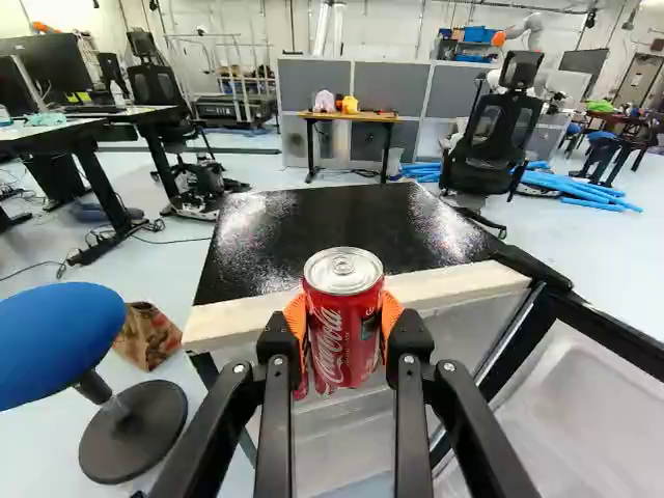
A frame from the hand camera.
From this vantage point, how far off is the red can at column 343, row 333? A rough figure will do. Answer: Somewhere near 17cm.
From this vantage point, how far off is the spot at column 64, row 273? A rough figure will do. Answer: Somewhere near 148cm.
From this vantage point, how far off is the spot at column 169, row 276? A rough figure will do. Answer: Somewhere near 149cm.
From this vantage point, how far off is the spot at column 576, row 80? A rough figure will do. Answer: Somewhere near 256cm.
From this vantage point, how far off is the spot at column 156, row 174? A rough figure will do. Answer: Somewhere near 289cm.
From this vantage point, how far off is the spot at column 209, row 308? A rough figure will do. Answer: Somewhere near 28cm.
